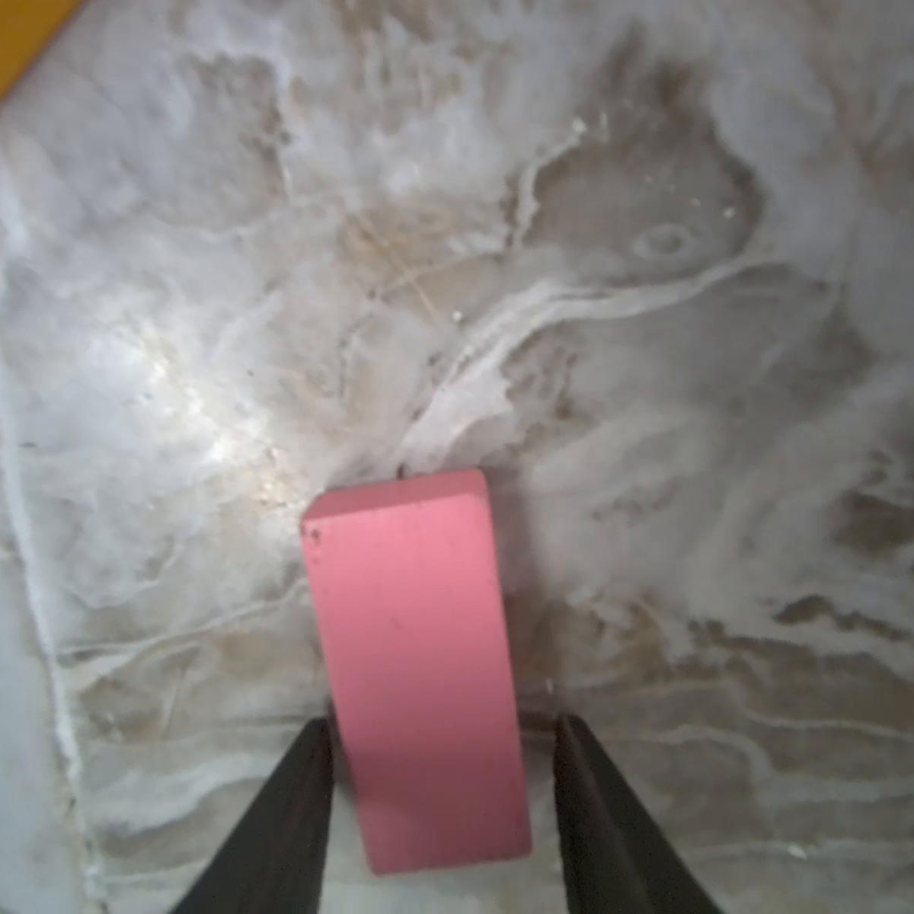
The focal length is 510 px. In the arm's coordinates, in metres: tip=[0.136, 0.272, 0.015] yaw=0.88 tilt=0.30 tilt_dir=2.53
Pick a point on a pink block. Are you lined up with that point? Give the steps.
Pink block: pixel (421, 672)
Where the gripper would land: (449, 746)
Error right in the picture ~ -0.004 m
Error up in the picture ~ 0.021 m
Picture right, in the arm's axes = (cos(yaw), sin(yaw)) = (cos(0.88), sin(0.88)) = (0.637, 0.771)
Picture up, in the arm's axes = (-sin(yaw), cos(yaw)) = (-0.771, 0.637)
Move = error right * picture right + error up * picture up = -0.004 * (0.637, 0.771) + 0.021 * (-0.771, 0.637) = (-0.019, 0.010) m
Target = tip + move = (0.136, 0.272) + (-0.019, 0.010) = (0.117, 0.282) m
Length of the move = sqrt((-0.019)**2 + 0.010**2) = 0.021 m
Lined up (within 0.02 m)? 0.021 >= 0.02, so no
